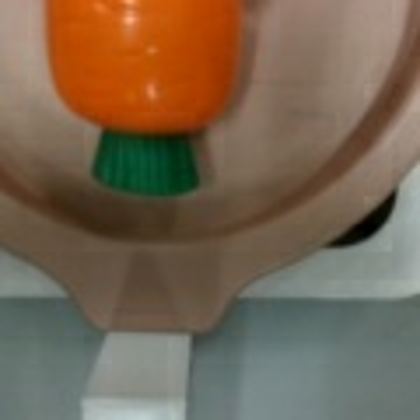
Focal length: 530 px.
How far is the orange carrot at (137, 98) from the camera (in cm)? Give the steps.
Real span: about 2.8 cm
Opposite edges: (64, 98), (225, 98)
Span in the image = 225 - 64 = 161 px
Distance = focal length * real span / span in the image = 530 * 2.8 / 161 = 9.2 cm
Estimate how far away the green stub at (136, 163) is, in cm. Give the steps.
Real span: about 1.9 cm
Opposite edges: (96, 161), (194, 168)
Span in the image = sqrt((194 - 96)^2 + (168 - 161)^2) = 98 px
Distance = focal length * real span / span in the image = 530 * 1.9 / 98 = 10.3 cm
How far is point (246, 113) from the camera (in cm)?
11.8
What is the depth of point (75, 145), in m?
0.120
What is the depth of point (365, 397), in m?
0.185
